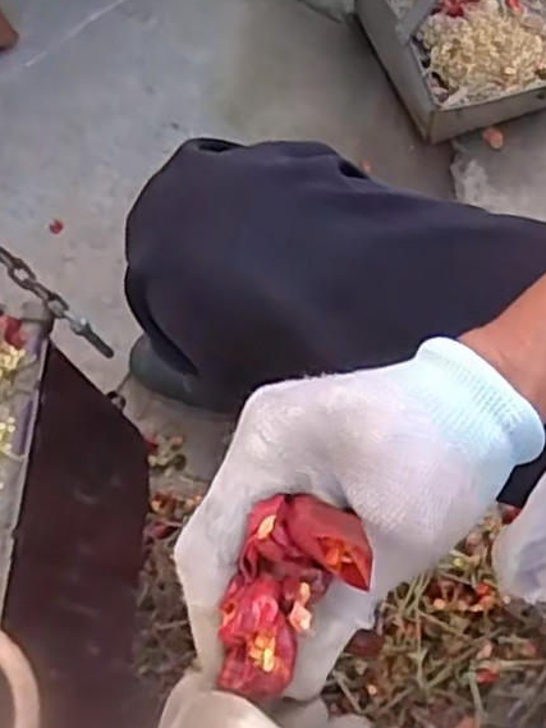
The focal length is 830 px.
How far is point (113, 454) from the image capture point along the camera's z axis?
1.966ft

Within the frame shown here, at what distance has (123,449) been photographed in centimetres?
61.5

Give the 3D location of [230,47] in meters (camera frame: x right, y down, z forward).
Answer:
(-0.044, -0.386, 1.021)

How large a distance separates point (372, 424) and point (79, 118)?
0.882 meters

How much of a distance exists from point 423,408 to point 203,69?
2.806ft

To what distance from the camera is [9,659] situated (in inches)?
15.75

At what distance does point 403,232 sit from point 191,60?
74.0 centimetres

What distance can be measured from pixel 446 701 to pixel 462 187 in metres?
0.552

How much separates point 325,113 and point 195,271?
664 mm

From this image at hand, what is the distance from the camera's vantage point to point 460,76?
87.6 cm

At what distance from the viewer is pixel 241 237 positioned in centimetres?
35.3

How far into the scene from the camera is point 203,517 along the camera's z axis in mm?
256

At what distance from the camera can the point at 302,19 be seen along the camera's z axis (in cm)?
102.4

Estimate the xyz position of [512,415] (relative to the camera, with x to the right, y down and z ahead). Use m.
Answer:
(0.077, 0.016, 0.257)

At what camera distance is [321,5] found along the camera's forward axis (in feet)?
3.347

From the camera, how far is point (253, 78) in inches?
39.58

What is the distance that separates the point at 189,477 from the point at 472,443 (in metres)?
0.628

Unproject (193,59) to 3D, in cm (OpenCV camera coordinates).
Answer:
(-8.8, -37.0, 102.5)
